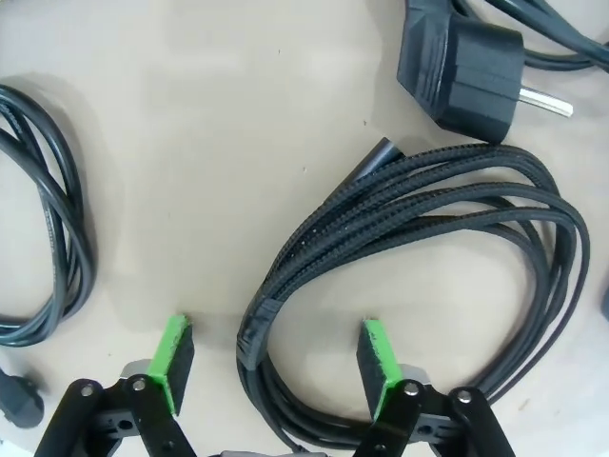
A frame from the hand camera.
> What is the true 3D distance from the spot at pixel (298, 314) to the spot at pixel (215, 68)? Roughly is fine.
4 inches.
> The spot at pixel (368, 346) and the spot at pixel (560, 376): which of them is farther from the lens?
The spot at pixel (560, 376).
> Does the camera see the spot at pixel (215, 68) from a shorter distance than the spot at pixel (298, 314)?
Yes.
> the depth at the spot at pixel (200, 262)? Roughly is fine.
5 inches.
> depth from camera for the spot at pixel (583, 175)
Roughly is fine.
5 inches.
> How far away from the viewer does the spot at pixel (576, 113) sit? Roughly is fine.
4 inches.
